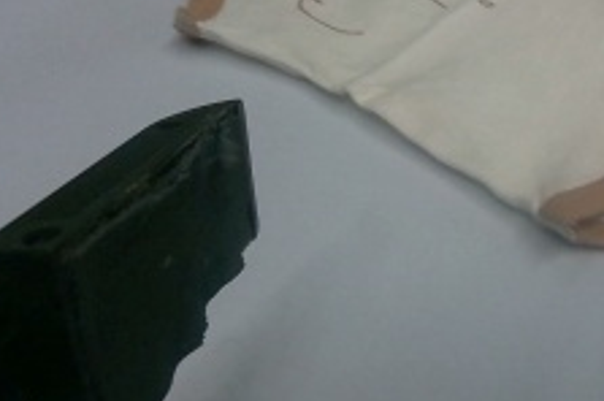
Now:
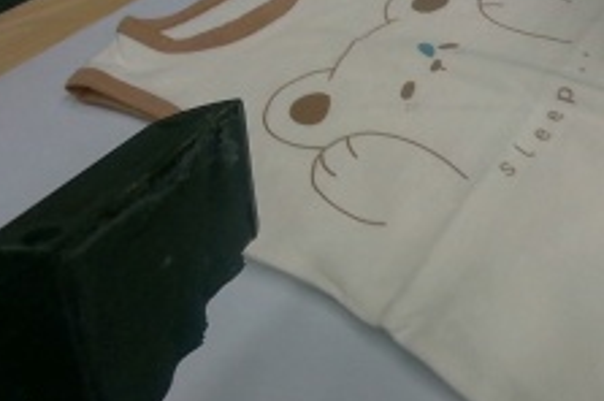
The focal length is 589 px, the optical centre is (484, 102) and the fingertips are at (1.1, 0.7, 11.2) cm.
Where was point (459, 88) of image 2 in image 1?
out of view
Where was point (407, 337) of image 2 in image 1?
[367, 99]
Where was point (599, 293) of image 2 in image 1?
[563, 83]
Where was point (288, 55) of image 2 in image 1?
out of view
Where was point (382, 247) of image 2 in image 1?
[357, 47]
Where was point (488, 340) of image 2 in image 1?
[447, 105]
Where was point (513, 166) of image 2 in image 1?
[491, 1]
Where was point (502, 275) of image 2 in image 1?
[468, 66]
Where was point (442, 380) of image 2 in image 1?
[396, 130]
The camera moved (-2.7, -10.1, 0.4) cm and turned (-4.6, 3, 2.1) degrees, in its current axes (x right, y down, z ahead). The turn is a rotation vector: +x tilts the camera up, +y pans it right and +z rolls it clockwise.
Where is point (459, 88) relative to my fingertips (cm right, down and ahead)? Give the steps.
Same point in image 1: out of view, so can't triangulate
Depth by eye ≈ 31.0 cm
Right of the camera = (x − centre x) × depth / focal length = (459 − 484) × 31.0 / 589 = -1.3 cm
Down from the camera = (y − centre y) × depth / focal length = (88 − 102) × 31.0 / 589 = -0.7 cm
From the fingertips = (right, down, depth) − fingertips = (-1.3, -0.7, 31.0) − (1.1, 0.7, 11.2) = (-2.4, -1.4, 19.8) cm
If I closed now, would that point be between the fingertips? no
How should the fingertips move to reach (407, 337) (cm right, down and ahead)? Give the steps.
Same point in image 1: (367, 99)
Lens distortion: small
Without the rotation = (367, 99) rotated by (4.6, -3, -2.1) degrees = (333, 56)
Disparity in y = 56 − 337 = -281 px
Pixels from centre = 56 − 102 = -46 px
Depth = (focal length × move down − pixels from centre × move ahead) / disparity = (589 × (-10.1) − (-46) × 0.4) / (-281) = (-5948.9 − (-18.4)) / (-281) = -5930.5 / (-281) = 21.1 cm
Right of the camera = (x − centre x) × depth / focal length = (407 − 484) × 21.1 / 589 = -2.8 cm
Down from the camera = (y − centre y) × depth / focal length = (337 − 102) × 21.1 / 589 = 8.4 cm
From the fingertips = (right, down, depth) − fingertips = (-2.8, 8.4, 21.1) − (1.1, 0.7, 11.2) = (-3.9, 7.7, 9.9) cm
If I closed now, would that point be between the fingertips? no
